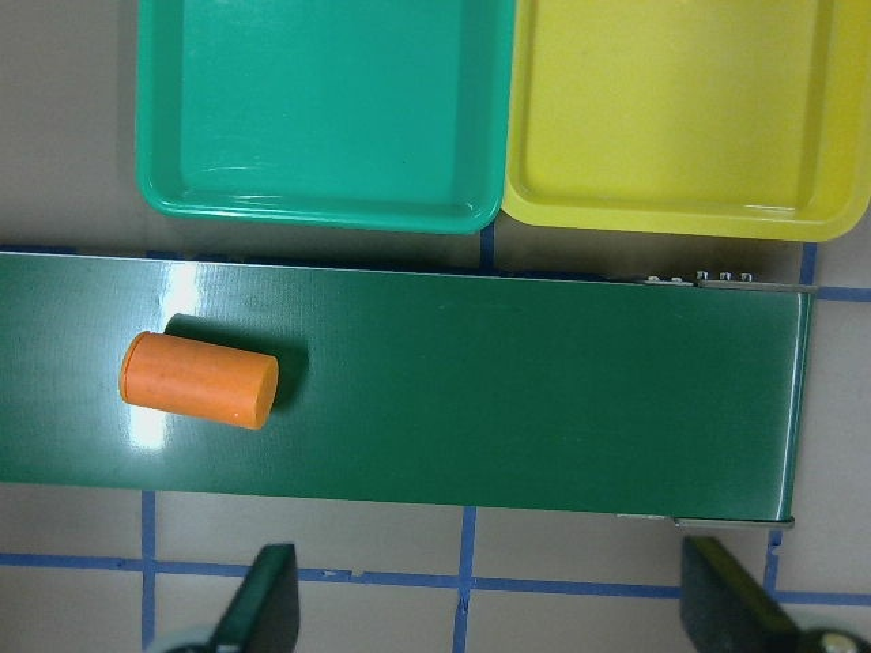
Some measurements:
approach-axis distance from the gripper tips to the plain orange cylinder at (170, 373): 218 millimetres
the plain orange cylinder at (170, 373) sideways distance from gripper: left 172 millimetres
